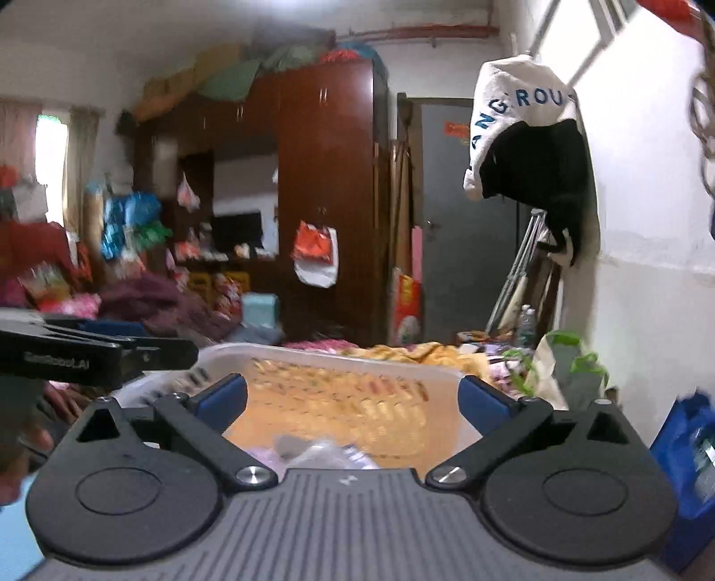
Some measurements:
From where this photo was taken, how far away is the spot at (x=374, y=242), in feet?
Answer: 7.9 feet
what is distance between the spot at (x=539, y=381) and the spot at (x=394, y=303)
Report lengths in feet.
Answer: 6.3 feet
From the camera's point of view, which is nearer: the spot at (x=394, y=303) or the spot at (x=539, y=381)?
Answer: The spot at (x=539, y=381)
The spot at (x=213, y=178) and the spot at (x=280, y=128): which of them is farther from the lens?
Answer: The spot at (x=213, y=178)
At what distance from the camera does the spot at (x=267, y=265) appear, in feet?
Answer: 8.8 feet
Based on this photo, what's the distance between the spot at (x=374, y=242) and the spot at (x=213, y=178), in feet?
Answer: 6.7 feet
